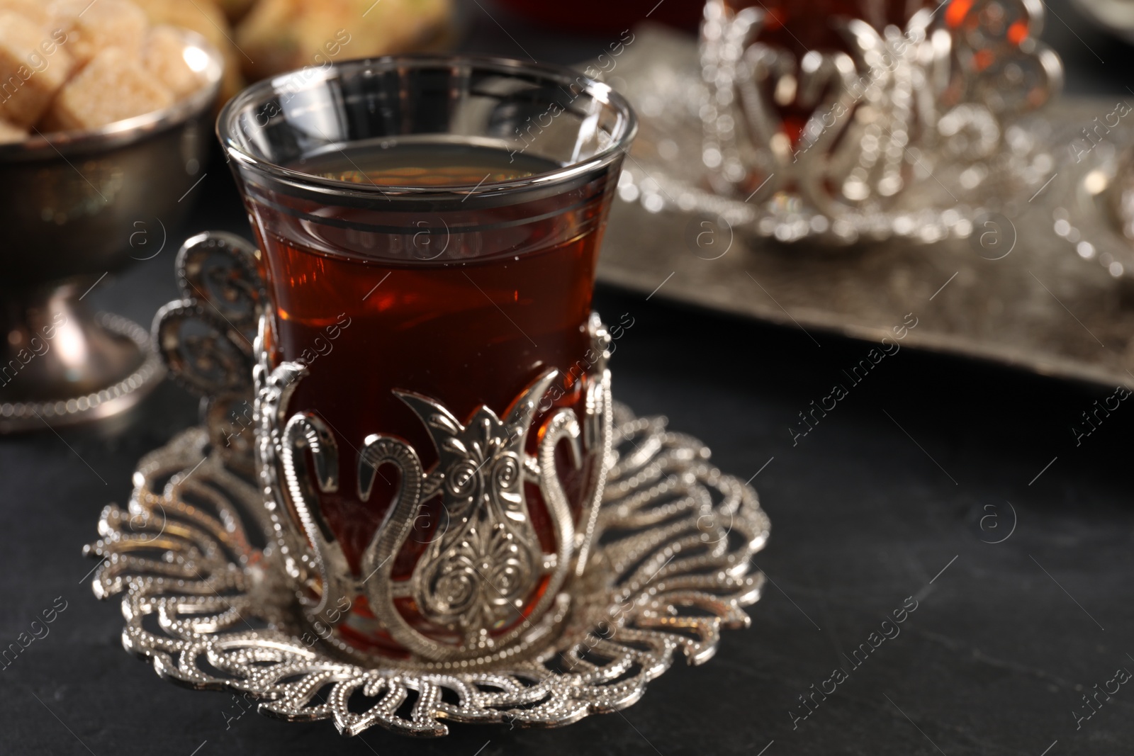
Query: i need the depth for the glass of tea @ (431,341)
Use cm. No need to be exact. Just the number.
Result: 26
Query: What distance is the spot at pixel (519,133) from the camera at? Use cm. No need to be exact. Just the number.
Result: 29
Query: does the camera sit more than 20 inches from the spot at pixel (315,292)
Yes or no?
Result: No
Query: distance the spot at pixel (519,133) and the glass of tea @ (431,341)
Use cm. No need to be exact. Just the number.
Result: 5
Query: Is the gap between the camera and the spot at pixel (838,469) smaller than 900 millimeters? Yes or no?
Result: Yes
